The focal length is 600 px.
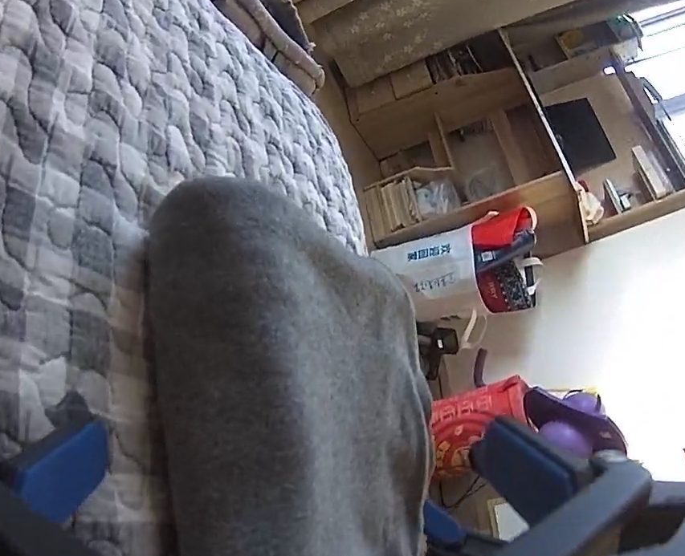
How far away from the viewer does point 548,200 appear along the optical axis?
198.2 cm

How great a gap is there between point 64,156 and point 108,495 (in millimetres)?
111

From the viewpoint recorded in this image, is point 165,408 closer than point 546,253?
Yes

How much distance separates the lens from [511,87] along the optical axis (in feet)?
7.65

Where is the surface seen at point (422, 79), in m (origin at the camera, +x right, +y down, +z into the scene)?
(0.333, -0.799, 2.326)

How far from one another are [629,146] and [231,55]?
227.2 cm

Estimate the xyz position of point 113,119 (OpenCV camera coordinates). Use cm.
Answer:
(-9.0, -6.3, 22.0)

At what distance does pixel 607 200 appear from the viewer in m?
2.13

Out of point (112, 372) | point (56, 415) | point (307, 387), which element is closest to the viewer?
point (56, 415)

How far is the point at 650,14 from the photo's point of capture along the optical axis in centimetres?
234.4

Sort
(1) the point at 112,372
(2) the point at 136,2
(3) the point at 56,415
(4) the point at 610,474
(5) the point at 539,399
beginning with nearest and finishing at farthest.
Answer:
(4) the point at 610,474 → (3) the point at 56,415 → (1) the point at 112,372 → (2) the point at 136,2 → (5) the point at 539,399

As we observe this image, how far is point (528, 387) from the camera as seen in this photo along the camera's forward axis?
1744mm

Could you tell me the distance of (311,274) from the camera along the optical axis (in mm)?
228

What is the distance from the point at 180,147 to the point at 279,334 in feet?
0.39

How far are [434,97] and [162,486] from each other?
2361mm

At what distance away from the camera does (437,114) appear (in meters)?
2.43

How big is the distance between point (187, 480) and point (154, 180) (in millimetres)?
123

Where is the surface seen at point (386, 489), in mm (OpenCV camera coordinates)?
(22, 99, 270)

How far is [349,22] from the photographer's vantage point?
212.8cm

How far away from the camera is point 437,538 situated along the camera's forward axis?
14.04 inches

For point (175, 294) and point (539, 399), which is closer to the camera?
point (175, 294)

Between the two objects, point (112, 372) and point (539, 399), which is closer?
point (112, 372)

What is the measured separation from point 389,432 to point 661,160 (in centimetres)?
227.2
